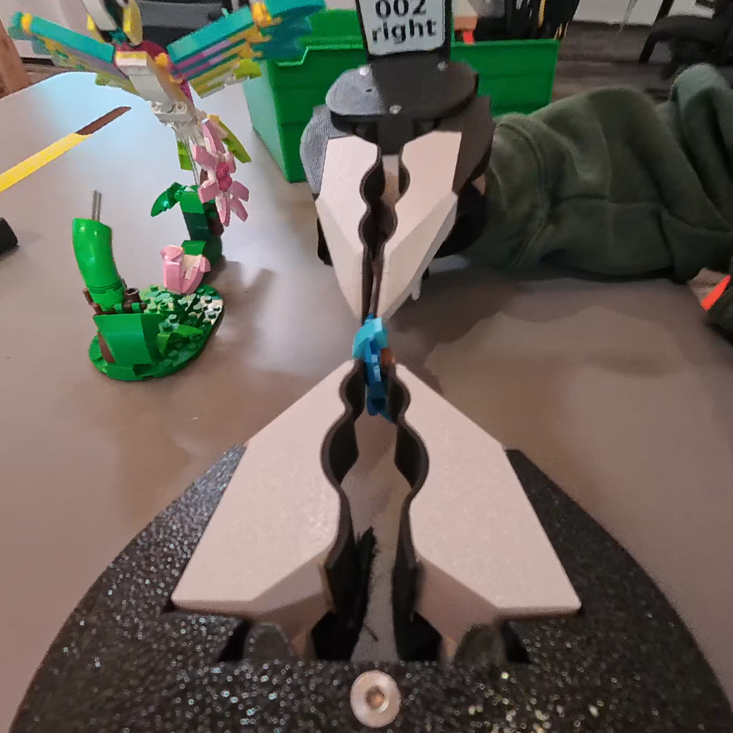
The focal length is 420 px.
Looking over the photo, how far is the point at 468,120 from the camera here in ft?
0.679

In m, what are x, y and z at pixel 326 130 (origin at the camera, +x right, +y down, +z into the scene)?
(-0.019, -0.112, 0.218)

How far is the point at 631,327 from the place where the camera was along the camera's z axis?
11.10 inches

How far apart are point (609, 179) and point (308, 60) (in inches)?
9.94

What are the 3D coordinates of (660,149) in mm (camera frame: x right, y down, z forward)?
(198, -142, 294)

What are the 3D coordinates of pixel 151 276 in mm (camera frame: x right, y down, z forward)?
(-153, -60, 309)

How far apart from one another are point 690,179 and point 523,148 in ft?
0.380

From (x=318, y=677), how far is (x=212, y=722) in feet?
0.041

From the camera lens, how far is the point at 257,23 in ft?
0.786

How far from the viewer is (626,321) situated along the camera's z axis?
28.7cm

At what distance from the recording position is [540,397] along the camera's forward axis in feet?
0.761

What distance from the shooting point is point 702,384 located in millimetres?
244

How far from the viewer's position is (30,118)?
1.805 feet

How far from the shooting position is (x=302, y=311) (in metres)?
0.284

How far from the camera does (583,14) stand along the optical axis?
16.159ft

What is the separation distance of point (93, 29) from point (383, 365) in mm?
228
